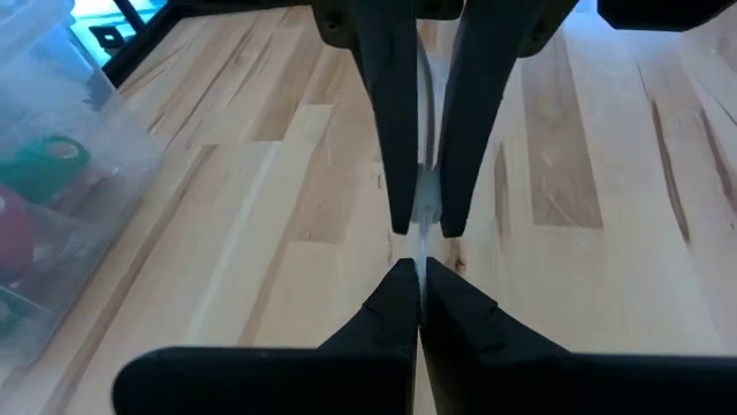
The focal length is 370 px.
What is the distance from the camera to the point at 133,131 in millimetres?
349

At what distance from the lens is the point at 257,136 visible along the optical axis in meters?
0.375

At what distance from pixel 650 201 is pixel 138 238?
40.2 cm

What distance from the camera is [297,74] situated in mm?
430

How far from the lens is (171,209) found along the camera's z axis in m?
0.335

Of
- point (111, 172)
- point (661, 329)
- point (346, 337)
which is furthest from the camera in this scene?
point (111, 172)

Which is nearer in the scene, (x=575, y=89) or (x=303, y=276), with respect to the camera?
(x=303, y=276)

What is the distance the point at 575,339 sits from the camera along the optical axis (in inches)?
8.36

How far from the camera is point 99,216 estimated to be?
0.316m

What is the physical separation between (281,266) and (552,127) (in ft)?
0.817

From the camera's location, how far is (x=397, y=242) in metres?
0.272

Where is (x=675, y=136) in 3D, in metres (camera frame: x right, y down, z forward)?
(0.234, -0.058, 0.284)

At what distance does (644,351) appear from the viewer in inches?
7.98

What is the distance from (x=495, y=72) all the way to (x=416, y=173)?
3.2cm

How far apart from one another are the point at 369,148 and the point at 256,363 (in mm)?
310

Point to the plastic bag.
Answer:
[426,225]

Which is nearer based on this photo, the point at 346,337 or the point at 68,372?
the point at 346,337

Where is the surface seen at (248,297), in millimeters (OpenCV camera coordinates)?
(-89, 62, 267)
